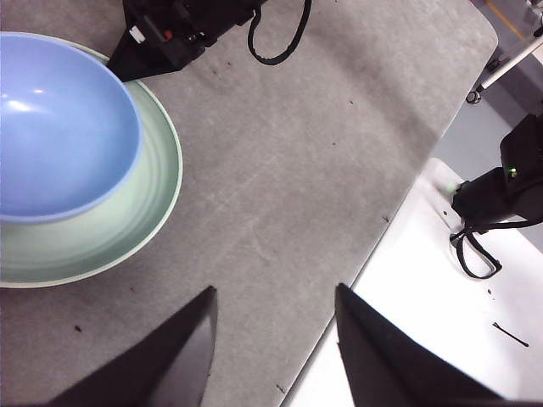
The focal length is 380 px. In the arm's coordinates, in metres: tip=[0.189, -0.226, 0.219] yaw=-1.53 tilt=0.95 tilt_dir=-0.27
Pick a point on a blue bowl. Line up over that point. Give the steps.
Blue bowl: pixel (59, 127)
Going straight down, the gripper lands at: (174, 372)
Offset right in the picture ≈ -0.112 m
Offset up in the picture ≈ 0.159 m
Picture right, in the arm's axes = (cos(yaw), sin(yaw)) = (cos(-1.53), sin(-1.53)) = (0.041, -0.999)
Picture up, in the arm's axes = (-sin(yaw), cos(yaw)) = (0.999, 0.041)
Move = offset right · picture right + offset up · picture up = -0.112 · (0.041, -0.999) + 0.159 · (0.999, 0.041) = (0.154, 0.118) m
Target = tip + move = (0.189, -0.226) + (0.154, 0.118) = (0.343, -0.108) m
Distance to move = √(0.154² + 0.118²) = 0.194 m
Lined up to begin with (within 0.02 m)? 0.194 ≥ 0.02, so no
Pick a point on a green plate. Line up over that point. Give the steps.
Green plate: pixel (157, 195)
Going straight down, the gripper lands at: (174, 372)
Offset right in the picture ≈ -0.035 m
Offset up in the picture ≈ 0.130 m
Picture right, in the arm's axes = (cos(yaw), sin(yaw)) = (cos(-1.53), sin(-1.53)) = (0.041, -0.999)
Picture up, in the arm's axes = (-sin(yaw), cos(yaw)) = (0.999, 0.041)
Move = offset right · picture right + offset up · picture up = -0.035 · (0.041, -0.999) + 0.130 · (0.999, 0.041) = (0.128, 0.040) m
Target = tip + move = (0.189, -0.226) + (0.128, 0.040) = (0.317, -0.186) m
Distance to move = √(0.128² + 0.040²) = 0.134 m
Lined up to begin with (within 0.02 m)? 0.134 ≥ 0.02, so no
